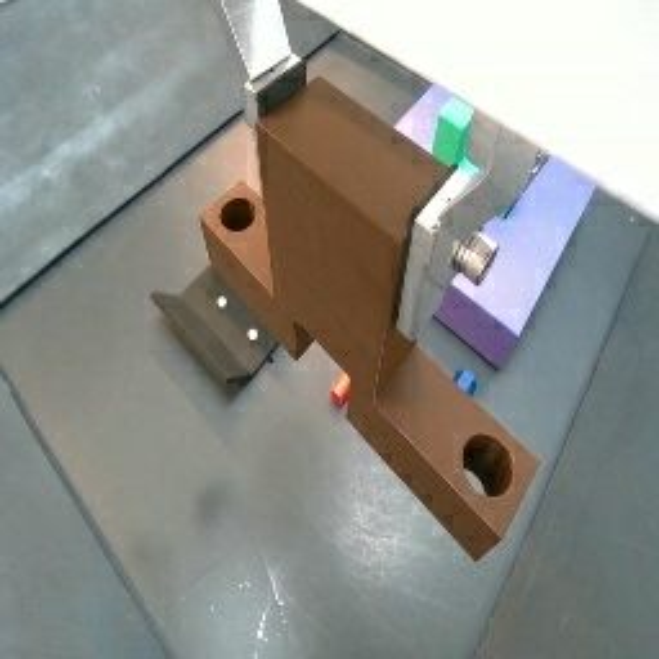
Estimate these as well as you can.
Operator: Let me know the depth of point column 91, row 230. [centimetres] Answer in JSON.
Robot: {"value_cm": 50.9}
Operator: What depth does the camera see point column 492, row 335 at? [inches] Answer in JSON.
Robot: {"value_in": 15.9}
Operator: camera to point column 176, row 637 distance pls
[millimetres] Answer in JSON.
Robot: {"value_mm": 323}
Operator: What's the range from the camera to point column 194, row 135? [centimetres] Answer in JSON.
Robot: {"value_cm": 56.9}
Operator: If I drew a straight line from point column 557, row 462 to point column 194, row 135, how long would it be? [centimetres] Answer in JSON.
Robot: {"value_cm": 54.2}
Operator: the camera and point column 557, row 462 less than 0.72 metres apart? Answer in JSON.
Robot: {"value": true}
